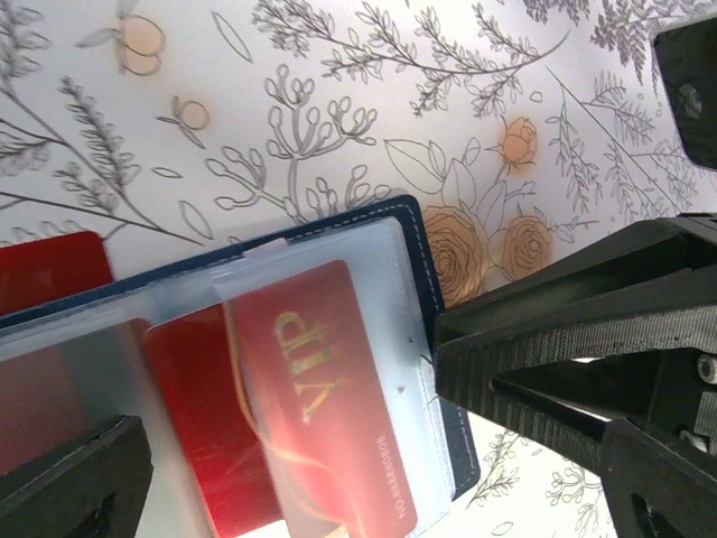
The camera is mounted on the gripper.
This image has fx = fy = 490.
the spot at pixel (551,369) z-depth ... 0.153 metres
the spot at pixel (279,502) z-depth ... 0.123 metres
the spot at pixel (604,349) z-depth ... 0.114 metres
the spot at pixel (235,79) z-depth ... 0.125 metres
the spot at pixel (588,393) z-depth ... 0.150 metres
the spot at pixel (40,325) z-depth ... 0.102 metres
